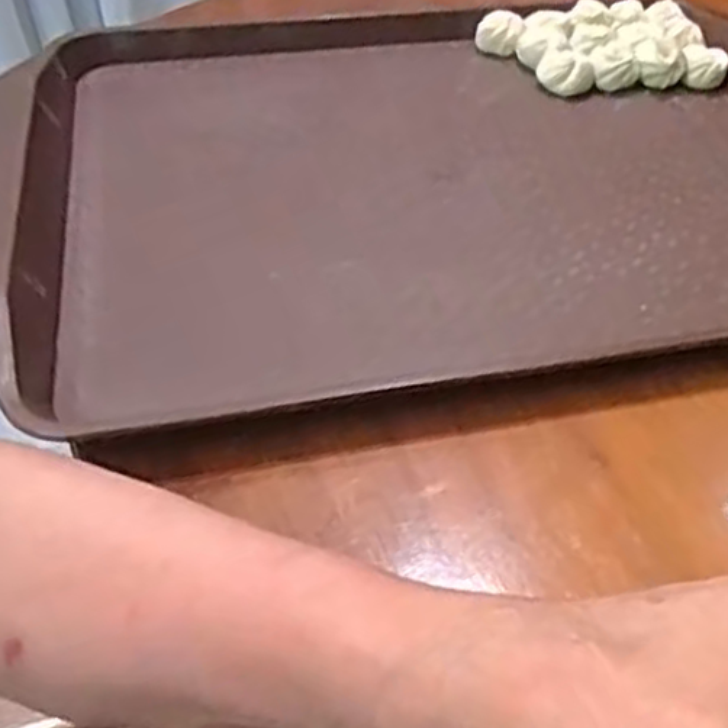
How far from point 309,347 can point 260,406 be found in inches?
1.54

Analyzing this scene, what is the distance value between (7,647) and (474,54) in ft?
1.400

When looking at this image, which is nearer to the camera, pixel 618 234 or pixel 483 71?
pixel 618 234

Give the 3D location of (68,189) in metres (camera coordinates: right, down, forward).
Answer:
(-0.137, -0.083, 0.480)

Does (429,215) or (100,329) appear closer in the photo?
(100,329)

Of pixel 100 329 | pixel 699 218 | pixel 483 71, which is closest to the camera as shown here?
pixel 100 329

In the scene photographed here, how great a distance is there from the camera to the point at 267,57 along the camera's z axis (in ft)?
1.890

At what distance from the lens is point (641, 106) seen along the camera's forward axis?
53.5 cm

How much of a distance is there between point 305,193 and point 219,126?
7.8 cm

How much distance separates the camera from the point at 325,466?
0.363m

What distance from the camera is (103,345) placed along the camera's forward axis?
400 mm

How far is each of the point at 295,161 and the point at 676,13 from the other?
0.268 metres

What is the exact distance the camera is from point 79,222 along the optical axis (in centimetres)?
46.1

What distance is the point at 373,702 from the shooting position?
0.646 feet

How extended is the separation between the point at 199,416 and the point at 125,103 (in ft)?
0.818

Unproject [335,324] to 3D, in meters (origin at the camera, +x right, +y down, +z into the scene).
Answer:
(-0.010, -0.017, 0.402)

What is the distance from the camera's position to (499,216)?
0.455 m

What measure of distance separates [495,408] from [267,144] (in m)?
0.209

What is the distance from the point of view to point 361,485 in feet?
1.197

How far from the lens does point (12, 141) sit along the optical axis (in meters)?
0.465

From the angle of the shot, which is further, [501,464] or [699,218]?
[699,218]

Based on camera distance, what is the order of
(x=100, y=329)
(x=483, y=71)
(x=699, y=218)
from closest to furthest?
1. (x=100, y=329)
2. (x=699, y=218)
3. (x=483, y=71)

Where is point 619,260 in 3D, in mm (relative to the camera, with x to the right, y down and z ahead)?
(115, -47, 431)
